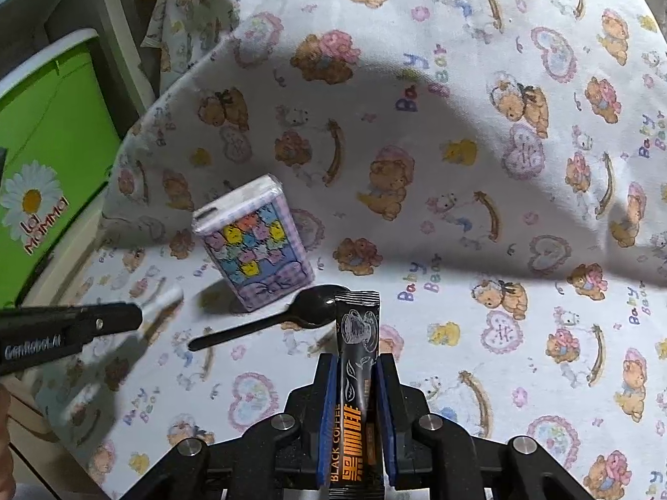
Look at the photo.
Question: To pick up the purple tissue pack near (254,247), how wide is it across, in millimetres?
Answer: ~51 mm

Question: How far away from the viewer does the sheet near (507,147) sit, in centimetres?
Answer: ~12.7 cm

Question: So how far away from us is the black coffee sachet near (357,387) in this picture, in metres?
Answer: ~0.108 m

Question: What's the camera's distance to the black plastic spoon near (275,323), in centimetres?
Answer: ~19.0 cm

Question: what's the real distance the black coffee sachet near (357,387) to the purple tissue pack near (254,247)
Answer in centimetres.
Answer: ~10.0 cm

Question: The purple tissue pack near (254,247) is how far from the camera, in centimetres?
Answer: ~16.6 cm

